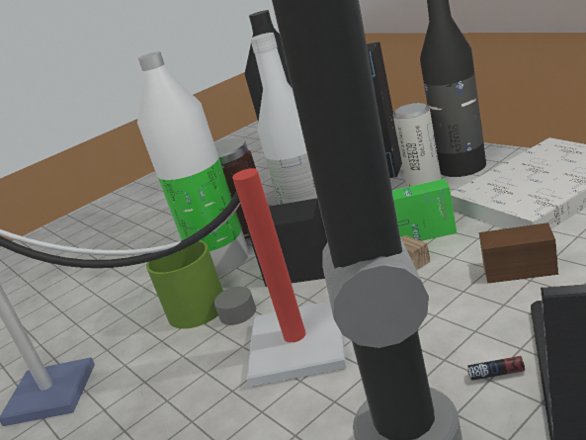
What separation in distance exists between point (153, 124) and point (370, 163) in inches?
18.37

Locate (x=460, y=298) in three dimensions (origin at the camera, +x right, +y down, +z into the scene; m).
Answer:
(0.188, 0.088, 0.716)

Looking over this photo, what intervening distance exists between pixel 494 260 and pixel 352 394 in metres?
0.227

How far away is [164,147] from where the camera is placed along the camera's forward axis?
2.690 ft

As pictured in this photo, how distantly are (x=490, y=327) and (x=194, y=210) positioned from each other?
1.353ft

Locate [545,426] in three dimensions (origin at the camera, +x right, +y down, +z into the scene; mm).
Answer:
(211, 173, 532)

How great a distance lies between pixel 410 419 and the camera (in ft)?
1.644

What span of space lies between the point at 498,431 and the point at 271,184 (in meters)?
0.697

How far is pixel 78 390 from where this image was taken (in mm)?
726

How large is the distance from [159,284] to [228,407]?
0.197 metres

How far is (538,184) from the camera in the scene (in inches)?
33.46

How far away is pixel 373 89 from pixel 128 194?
97.8 cm

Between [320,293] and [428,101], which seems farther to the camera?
[428,101]

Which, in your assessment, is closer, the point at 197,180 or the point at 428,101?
the point at 197,180

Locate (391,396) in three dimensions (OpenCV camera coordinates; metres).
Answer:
(0.076, 0.135, 0.490)

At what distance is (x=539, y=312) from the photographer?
64.2cm

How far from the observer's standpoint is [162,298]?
31.18 inches

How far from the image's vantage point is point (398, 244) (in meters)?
0.449

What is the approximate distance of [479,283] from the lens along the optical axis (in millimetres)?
732

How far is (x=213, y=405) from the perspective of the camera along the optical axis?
660 mm
